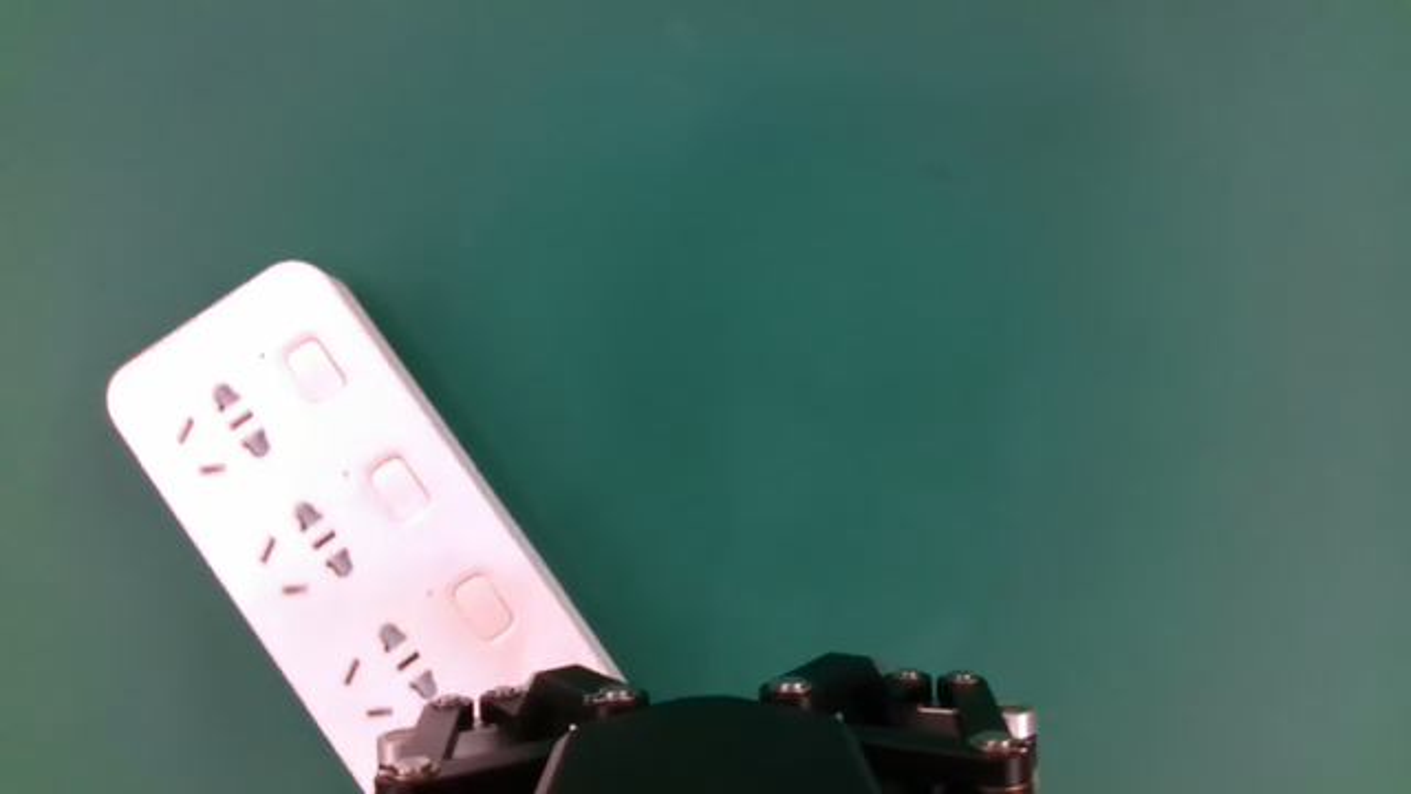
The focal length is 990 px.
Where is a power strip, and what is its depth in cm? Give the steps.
Pixel: (380, 570)
Endpoints: (241, 609), (467, 454)
Size in the image = √((467 - 241)² + (609 - 454)²) = 274 px
Physical size ≈ 7.6 cm
Distance from the camera = focal length × physical size / size in the image = 990 × 7.6 / 274 = 27.5 cm
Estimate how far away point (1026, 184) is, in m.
0.332
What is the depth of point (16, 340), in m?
0.315
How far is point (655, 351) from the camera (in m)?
0.322
